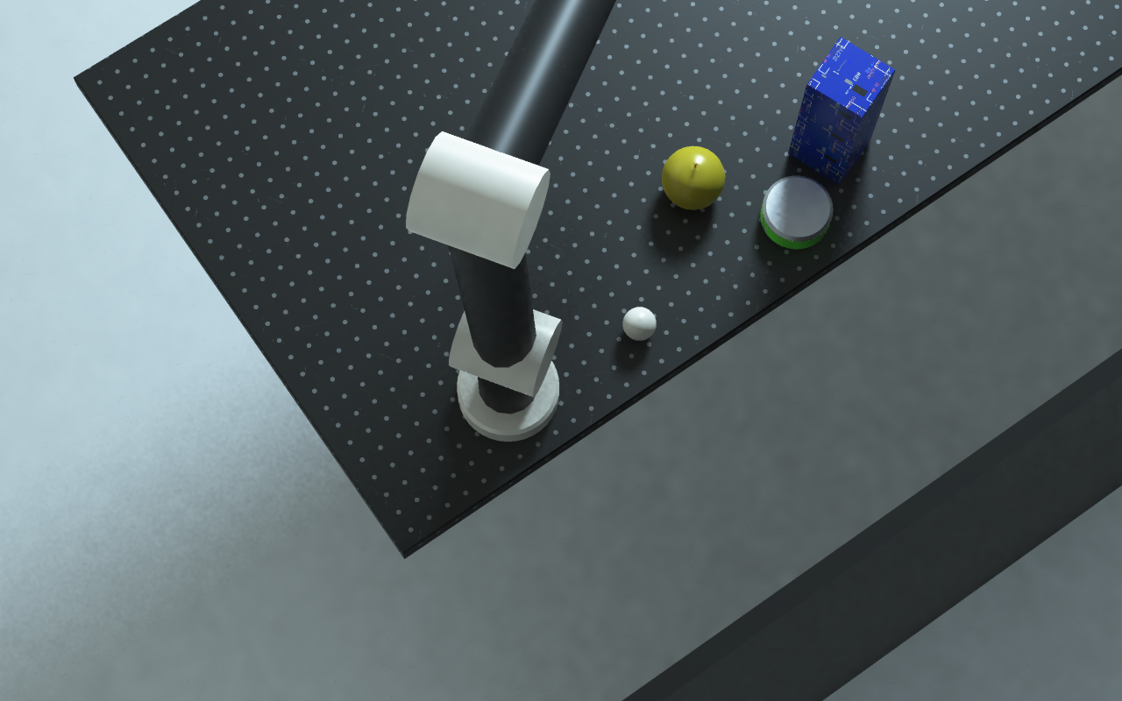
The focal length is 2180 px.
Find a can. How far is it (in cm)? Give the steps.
Location: (796, 212)
Endpoints: (785, 246), (807, 178)
Apparent span = √((807 - 785)² + (246 - 178)²) = 71 px
True span ≈ 9.0 cm
Distance from the camera = focal length × true span / apparent span = 2180 × 9.0 / 71 = 276.3 cm
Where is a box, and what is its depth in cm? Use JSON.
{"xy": [840, 110], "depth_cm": 249.0}
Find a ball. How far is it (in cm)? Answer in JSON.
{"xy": [639, 323], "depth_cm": 256.7}
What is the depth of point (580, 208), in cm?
265.3
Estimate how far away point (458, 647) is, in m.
3.428
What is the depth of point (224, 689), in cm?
340.6
